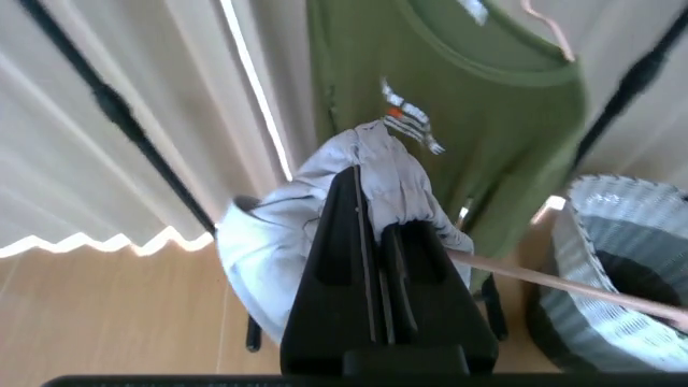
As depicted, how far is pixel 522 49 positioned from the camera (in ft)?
1.033

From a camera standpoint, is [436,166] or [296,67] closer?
[436,166]

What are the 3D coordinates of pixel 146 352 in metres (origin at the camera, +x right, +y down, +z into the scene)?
(-0.640, 0.522, 1.149)

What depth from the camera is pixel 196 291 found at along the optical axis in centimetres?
124.0

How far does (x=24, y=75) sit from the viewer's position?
24.26 inches

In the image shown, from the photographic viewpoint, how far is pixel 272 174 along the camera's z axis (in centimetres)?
91.5

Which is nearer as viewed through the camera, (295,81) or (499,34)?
(499,34)

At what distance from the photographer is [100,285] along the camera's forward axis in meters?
1.286

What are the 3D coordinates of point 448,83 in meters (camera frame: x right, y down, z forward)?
(0.123, -0.126, 0.396)

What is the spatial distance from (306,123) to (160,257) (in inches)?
35.29

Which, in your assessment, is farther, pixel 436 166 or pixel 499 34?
pixel 436 166

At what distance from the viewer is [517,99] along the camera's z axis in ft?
1.122

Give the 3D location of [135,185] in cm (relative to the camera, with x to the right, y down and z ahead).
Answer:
(-55.4, -2.4, 94.6)

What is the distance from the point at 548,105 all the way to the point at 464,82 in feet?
0.289

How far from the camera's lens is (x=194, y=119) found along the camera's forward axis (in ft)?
2.602

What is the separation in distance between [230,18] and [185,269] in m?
1.000

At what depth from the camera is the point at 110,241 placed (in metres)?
1.332

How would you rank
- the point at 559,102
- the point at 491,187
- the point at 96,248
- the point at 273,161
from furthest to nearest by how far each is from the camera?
1. the point at 96,248
2. the point at 273,161
3. the point at 491,187
4. the point at 559,102

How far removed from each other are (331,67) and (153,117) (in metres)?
0.399

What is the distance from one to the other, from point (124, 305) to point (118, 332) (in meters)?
0.092

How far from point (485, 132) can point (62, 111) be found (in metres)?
0.783

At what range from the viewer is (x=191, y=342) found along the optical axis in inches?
45.52

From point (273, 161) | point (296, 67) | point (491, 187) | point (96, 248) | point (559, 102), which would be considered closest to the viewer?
point (559, 102)
